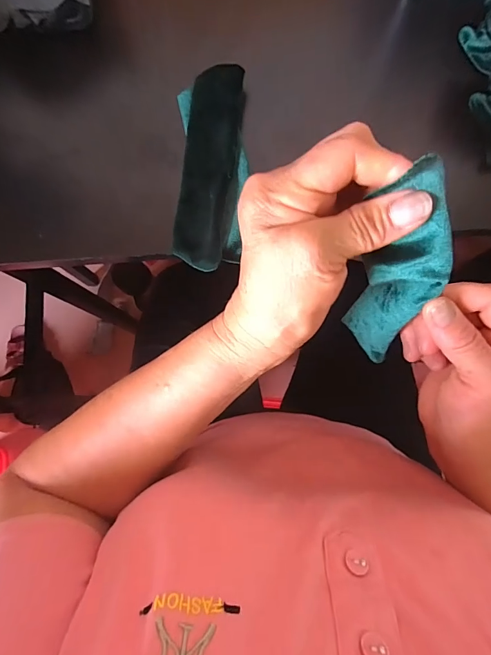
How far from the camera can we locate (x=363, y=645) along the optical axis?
164 millimetres

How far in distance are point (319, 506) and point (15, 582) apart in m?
0.170

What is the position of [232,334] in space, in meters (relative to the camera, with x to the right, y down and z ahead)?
(-0.007, 0.004, 0.206)

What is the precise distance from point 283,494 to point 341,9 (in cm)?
61.1

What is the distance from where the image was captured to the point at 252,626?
0.530ft

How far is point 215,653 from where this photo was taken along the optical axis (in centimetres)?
15.0

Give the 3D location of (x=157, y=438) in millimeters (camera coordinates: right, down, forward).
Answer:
(-57, 71, 238)

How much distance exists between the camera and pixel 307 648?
159mm

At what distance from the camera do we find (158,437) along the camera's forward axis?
0.238 metres

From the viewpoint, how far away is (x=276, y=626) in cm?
16.4

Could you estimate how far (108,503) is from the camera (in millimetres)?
253

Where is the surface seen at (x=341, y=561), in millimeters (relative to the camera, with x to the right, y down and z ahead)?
(51, 125, 197)

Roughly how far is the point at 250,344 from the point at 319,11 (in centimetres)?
55.8

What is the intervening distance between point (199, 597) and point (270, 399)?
1.331ft

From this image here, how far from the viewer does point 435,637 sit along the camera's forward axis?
170 millimetres

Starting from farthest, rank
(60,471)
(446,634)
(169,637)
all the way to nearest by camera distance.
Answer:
(60,471)
(446,634)
(169,637)

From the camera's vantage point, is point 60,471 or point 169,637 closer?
point 169,637

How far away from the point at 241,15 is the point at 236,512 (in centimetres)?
64.3

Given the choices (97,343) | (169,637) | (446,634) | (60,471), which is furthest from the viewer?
(97,343)

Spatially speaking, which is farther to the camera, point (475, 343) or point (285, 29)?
point (285, 29)

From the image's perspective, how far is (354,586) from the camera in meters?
0.187

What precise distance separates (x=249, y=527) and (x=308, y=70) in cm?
61.9

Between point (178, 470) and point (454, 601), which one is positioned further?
point (178, 470)
